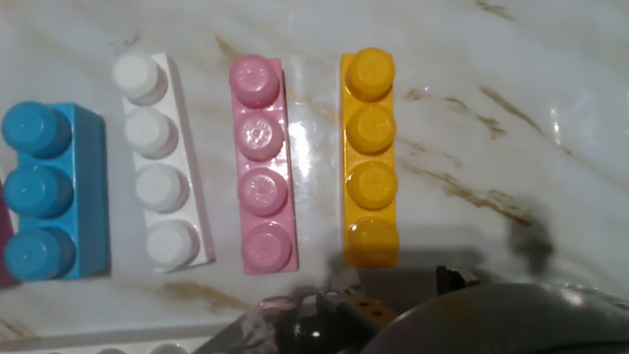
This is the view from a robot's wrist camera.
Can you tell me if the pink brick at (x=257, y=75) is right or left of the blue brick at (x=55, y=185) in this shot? Right.
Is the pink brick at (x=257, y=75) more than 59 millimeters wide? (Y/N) N.
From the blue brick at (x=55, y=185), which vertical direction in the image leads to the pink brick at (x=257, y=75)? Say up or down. Up.
